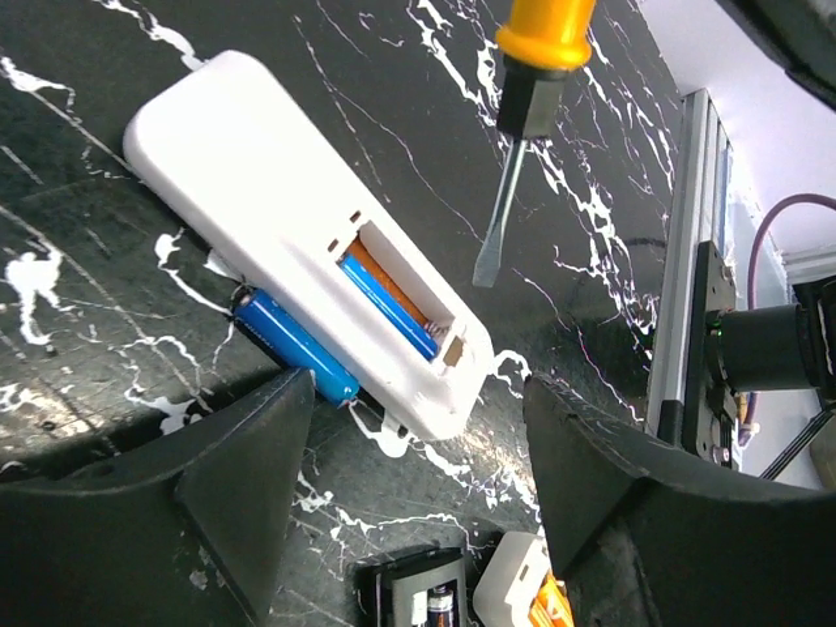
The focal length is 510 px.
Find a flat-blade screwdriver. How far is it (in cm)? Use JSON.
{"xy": [529, 79], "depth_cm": 10.1}
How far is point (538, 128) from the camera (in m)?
0.11
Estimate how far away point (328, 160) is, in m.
0.15
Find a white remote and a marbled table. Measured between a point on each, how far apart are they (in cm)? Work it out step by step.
White remote: pixel (261, 170), depth ≈ 13.5 cm
Marbled table: pixel (105, 379), depth ≈ 11.9 cm
Difference in the image plane ≈ 6.3 cm
Depth difference = 13.5 - 11.9 = 1.6 cm
Total distance = √(difference in the image plane² + depth difference²) = √(6.3² + 1.6²) = 6.5 cm
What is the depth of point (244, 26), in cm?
16.0
